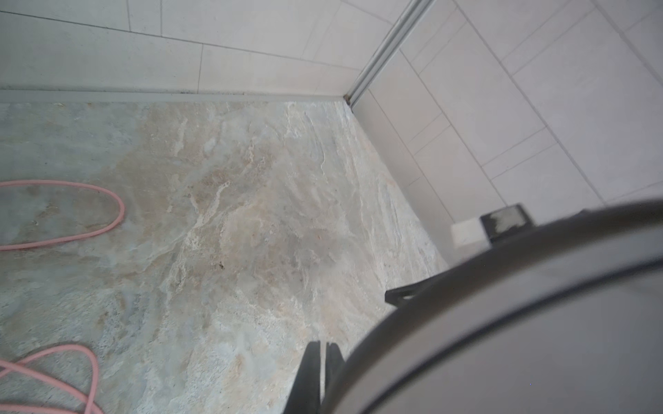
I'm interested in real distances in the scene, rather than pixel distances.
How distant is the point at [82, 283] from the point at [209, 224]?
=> 14.1 centimetres
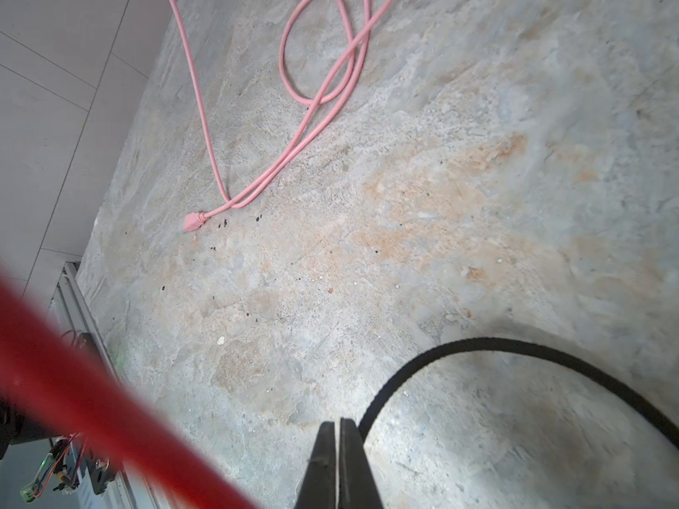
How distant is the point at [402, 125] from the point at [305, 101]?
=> 9.1 centimetres
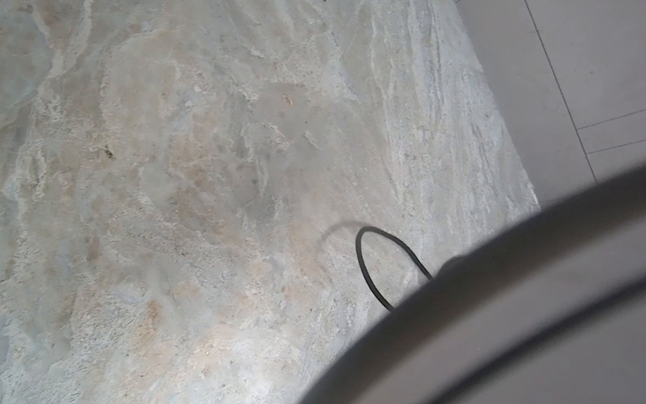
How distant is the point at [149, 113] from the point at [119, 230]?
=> 9.0 centimetres
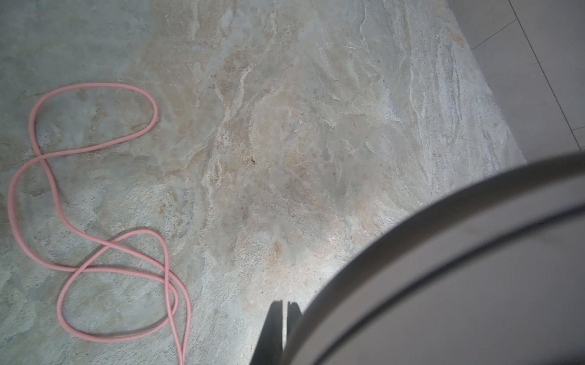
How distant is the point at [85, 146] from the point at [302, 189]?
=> 26.6 centimetres
